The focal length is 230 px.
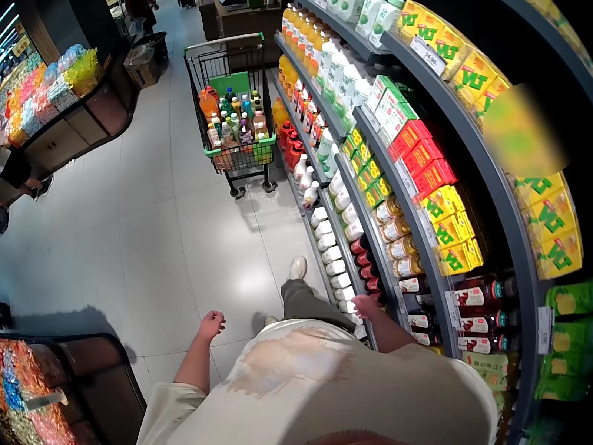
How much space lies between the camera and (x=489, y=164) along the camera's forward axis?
0.273 meters

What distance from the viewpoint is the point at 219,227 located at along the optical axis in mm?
1580

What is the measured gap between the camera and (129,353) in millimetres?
1175

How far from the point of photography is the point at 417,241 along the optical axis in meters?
0.539

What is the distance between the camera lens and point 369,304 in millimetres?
698

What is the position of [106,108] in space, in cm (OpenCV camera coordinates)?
(-173.5, -107.3, 134.8)

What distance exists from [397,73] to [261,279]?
1402 millimetres

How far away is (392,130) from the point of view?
20.87 inches

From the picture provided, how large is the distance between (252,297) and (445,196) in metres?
1.325

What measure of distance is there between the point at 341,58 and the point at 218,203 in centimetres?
136.0

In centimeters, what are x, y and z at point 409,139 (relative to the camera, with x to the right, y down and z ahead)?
(27.9, -20.2, 48.3)

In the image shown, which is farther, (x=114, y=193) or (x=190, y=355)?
(x=114, y=193)

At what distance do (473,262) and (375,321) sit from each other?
0.357 meters

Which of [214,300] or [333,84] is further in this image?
[214,300]

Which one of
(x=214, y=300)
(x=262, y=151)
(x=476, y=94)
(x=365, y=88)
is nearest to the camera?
(x=476, y=94)

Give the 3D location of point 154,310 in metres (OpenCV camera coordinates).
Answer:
(-1.003, 0.634, 1.304)

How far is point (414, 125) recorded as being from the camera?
457 mm

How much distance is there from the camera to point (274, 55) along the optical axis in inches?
80.14

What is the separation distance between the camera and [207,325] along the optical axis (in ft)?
2.012

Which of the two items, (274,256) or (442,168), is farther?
(274,256)

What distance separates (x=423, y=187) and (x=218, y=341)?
1555mm

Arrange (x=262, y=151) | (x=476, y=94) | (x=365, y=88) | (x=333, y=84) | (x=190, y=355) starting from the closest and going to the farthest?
1. (x=476, y=94)
2. (x=190, y=355)
3. (x=365, y=88)
4. (x=333, y=84)
5. (x=262, y=151)

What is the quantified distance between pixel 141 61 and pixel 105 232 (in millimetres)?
1886
